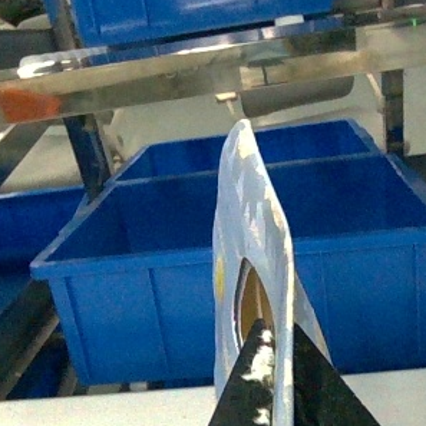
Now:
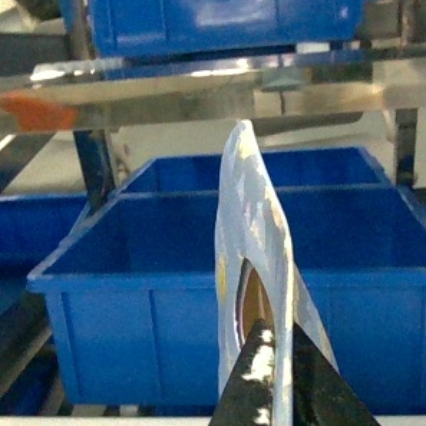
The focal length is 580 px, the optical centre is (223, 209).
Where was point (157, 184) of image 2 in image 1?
[151, 169]
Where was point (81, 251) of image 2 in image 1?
[81, 238]
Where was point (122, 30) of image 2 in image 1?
[105, 19]
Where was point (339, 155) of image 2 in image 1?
[329, 129]
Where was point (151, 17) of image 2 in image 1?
[131, 4]
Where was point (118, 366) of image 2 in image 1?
[125, 345]
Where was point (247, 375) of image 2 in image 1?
on the gripper
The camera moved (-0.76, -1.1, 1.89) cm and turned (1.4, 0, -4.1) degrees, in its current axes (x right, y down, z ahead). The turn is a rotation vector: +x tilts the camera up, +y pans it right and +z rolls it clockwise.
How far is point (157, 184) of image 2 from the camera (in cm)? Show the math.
In image 1: (151, 169)
Lens distortion: small
With the camera's turn undone = (151, 169) rotated by (-1.4, 0, 4.1) degrees = (154, 178)
Disparity in y = 178 - 184 = -6 px, too small to triangulate
Depth by eye ≈ 121.2 cm
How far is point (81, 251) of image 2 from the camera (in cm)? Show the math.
In image 1: (81, 238)
Lens distortion: small
With the camera's turn undone = (81, 238) rotated by (-1.4, 0, 4.1) degrees = (79, 242)
Disparity in y = 242 - 251 = -9 px, too small to triangulate
Depth by eye ≈ 76.0 cm
